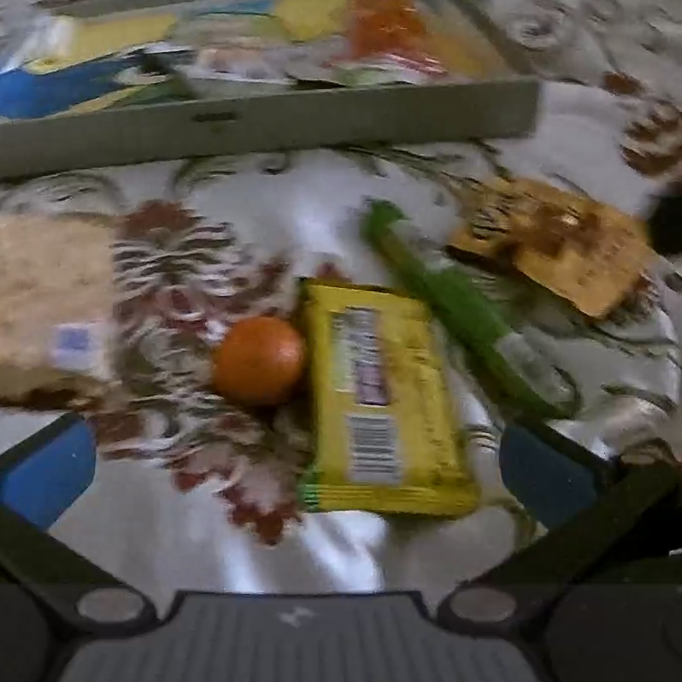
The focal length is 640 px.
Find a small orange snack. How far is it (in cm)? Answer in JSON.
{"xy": [259, 359], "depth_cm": 22.7}
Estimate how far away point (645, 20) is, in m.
0.428
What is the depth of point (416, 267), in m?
0.275
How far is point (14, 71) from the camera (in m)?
0.432
